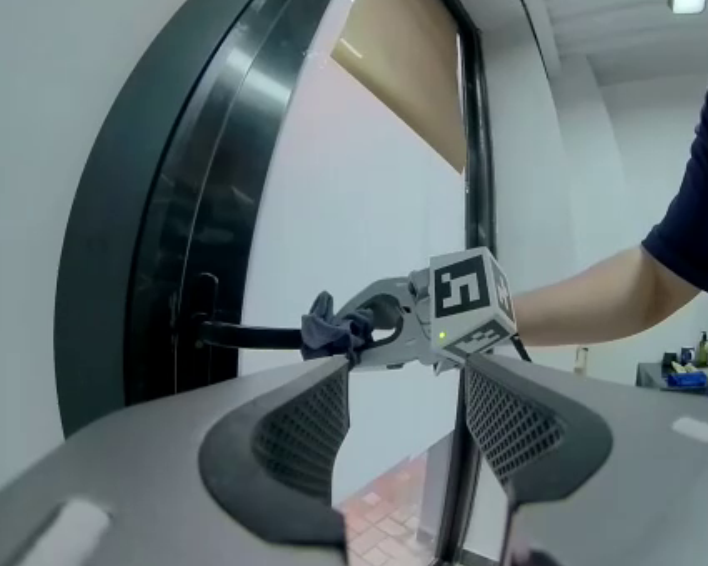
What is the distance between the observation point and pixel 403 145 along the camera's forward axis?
0.520 meters

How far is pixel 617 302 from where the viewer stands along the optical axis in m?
0.183

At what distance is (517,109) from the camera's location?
77.2 cm

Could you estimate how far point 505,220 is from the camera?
0.805 meters

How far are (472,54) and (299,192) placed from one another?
1.289 m

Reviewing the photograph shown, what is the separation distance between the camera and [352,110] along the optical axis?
0.405 m

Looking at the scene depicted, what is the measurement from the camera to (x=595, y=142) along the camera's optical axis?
35.55 inches

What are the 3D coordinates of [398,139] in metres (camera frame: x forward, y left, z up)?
(0.509, -0.095, 0.329)

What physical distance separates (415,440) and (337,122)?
0.742 metres

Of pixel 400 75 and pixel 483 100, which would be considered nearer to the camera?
pixel 400 75

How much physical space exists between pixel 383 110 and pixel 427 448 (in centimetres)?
88.0

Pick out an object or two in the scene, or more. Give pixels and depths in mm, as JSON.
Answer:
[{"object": "cloth", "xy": [324, 327], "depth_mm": 246}, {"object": "handle", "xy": [249, 337], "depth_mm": 257}]

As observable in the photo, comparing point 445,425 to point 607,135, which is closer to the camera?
point 445,425

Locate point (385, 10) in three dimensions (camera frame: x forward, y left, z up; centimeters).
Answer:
(41.6, -4.6, 68.5)

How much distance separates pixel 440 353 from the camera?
8.08 inches

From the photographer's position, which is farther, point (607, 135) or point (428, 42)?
point (607, 135)

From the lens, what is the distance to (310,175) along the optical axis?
0.365m

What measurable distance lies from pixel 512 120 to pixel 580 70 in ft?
3.628
